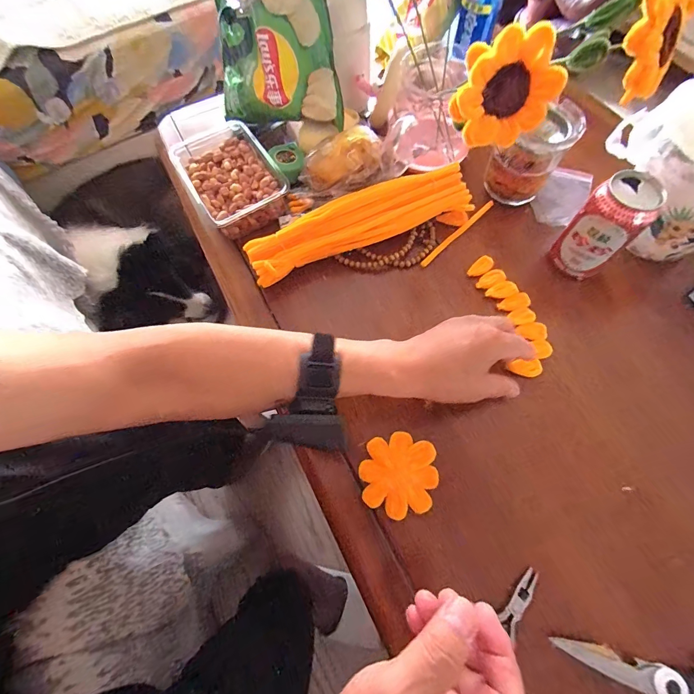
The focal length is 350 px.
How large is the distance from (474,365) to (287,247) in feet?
0.86

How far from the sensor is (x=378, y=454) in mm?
357

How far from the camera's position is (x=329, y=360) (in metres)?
0.30

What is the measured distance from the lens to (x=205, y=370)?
27.9 cm

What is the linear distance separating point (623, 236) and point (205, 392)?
1.458 ft

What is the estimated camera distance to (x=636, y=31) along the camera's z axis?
0.913 feet

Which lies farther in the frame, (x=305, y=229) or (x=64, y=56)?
(x=64, y=56)

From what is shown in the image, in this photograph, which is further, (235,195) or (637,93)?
(235,195)

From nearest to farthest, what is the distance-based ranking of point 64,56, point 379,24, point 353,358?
point 353,358, point 379,24, point 64,56

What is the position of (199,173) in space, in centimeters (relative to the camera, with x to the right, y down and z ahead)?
(-20.8, -24.4, 48.8)

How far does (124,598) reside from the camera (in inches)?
16.36

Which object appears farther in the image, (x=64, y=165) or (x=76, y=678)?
(x=64, y=165)

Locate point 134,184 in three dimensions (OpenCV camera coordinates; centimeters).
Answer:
(-58.4, -44.8, 95.4)

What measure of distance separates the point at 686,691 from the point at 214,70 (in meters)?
1.31

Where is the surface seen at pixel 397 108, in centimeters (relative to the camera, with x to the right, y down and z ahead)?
(7.3, -34.5, 50.2)

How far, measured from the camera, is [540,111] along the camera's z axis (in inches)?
10.74

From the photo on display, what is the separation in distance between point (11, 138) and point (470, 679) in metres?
1.22

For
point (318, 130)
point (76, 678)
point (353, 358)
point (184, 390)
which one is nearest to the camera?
point (184, 390)

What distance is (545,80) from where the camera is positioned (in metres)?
0.26

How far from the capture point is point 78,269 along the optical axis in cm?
70.9

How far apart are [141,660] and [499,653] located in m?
0.43

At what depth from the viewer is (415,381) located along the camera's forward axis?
0.32 m

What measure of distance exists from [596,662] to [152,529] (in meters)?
0.55
